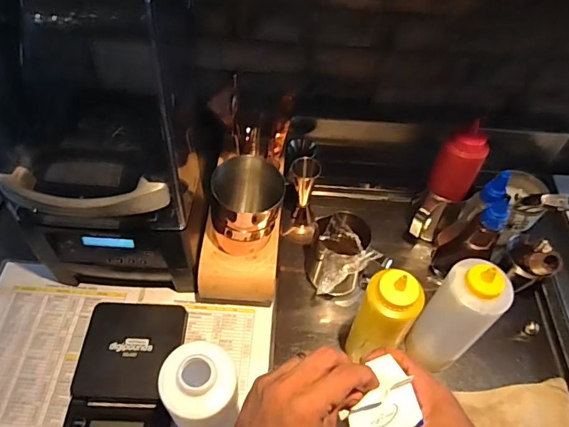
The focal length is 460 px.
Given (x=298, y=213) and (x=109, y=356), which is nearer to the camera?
(x=109, y=356)

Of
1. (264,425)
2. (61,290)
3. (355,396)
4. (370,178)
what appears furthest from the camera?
(370,178)

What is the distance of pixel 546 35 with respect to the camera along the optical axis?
0.669m

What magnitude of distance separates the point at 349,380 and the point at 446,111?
55.2 cm

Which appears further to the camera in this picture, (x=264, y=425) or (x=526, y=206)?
(x=526, y=206)

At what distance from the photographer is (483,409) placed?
0.606 meters

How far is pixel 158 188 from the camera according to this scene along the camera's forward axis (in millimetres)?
491

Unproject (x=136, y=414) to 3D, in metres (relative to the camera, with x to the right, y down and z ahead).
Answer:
(-0.180, 0.246, 0.561)

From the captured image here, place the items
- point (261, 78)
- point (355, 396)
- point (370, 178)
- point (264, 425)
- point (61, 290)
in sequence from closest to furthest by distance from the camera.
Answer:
point (264, 425) → point (355, 396) → point (61, 290) → point (261, 78) → point (370, 178)

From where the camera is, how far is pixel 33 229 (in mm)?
604

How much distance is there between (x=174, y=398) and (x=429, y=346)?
35.4 centimetres

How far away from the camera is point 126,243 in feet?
1.928

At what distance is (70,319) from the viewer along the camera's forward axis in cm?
64.2

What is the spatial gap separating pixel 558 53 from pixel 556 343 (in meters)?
0.427

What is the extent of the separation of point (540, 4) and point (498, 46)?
0.074 m

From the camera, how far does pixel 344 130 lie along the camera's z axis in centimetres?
80.1

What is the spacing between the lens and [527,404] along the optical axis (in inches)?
23.92

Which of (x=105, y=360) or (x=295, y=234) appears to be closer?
(x=105, y=360)

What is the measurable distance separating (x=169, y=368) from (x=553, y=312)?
1.861 feet

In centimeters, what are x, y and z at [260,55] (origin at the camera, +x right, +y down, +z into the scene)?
(-3.8, -24.9, 72.5)

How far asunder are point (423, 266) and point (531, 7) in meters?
0.407

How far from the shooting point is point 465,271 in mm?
504

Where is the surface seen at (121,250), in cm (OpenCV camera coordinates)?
(-21.2, 4.8, 60.0)
